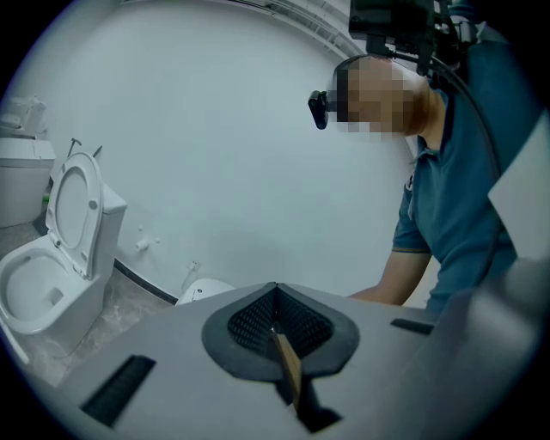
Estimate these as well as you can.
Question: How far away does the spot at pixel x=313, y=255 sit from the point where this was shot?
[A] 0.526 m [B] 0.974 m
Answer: B

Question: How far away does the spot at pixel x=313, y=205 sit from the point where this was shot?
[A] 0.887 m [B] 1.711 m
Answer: A

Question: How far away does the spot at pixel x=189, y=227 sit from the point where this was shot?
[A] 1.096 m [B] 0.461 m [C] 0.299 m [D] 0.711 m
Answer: D

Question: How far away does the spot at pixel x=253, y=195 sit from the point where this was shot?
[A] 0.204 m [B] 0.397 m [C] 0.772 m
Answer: C

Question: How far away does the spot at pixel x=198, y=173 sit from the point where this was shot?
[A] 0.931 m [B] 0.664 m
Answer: B

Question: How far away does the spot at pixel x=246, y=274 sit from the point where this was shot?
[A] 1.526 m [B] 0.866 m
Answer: B

